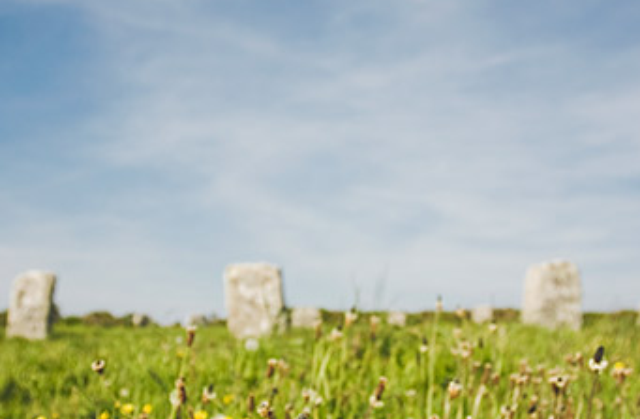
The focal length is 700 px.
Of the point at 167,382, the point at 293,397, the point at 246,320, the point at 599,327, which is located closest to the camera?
the point at 293,397

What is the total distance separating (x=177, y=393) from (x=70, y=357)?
515cm

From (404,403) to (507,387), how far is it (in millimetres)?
620

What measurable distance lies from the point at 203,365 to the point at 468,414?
223cm

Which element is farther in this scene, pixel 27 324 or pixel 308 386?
pixel 27 324

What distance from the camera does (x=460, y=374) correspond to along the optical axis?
3771 millimetres

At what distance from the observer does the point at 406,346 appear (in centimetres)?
517

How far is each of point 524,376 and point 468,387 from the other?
0.60 meters

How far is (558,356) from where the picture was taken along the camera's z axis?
541 centimetres

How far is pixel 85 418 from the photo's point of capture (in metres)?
4.38

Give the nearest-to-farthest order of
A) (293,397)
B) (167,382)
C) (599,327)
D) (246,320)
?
(293,397) < (167,382) < (599,327) < (246,320)

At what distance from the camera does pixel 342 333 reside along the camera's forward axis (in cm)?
407

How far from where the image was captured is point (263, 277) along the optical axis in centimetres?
1409

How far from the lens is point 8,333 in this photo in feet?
55.7

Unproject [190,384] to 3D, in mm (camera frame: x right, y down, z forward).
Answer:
(-756, 1029, 4041)

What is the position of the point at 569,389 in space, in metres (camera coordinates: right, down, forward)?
(1.21, 0.88, 3.31)

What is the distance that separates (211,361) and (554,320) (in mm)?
12161

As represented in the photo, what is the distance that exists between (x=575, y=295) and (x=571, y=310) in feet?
1.20

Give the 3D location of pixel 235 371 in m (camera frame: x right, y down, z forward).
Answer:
(-0.59, 1.13, 4.80)

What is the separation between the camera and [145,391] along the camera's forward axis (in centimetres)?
472

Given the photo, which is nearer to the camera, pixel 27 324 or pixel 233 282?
pixel 233 282

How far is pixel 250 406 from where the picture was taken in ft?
8.42
